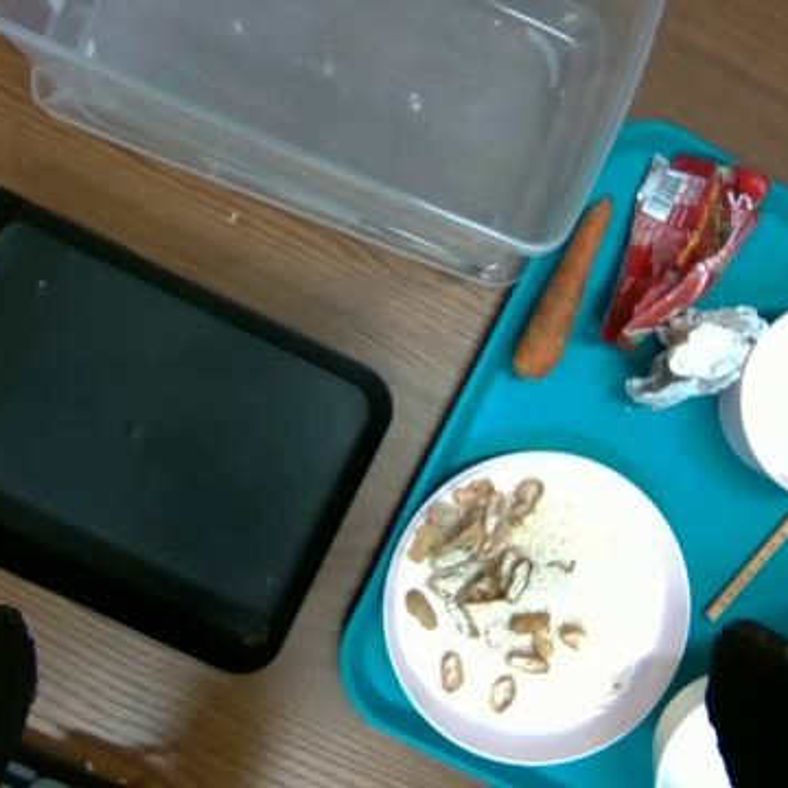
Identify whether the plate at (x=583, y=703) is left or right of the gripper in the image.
right
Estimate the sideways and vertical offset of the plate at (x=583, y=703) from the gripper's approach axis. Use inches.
right 5.1 inches, then down 11.5 inches
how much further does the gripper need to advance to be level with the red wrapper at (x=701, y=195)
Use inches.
14.8 inches
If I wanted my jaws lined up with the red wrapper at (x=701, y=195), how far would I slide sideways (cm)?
right 20.2 centimetres
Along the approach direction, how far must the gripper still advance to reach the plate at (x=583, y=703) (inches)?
9.4 inches
